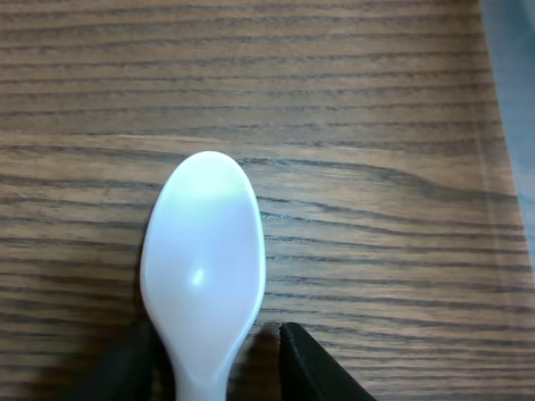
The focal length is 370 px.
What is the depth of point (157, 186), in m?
0.11
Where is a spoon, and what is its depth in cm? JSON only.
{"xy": [202, 256], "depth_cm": 10.1}
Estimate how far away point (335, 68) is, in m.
0.12
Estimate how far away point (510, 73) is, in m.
0.13
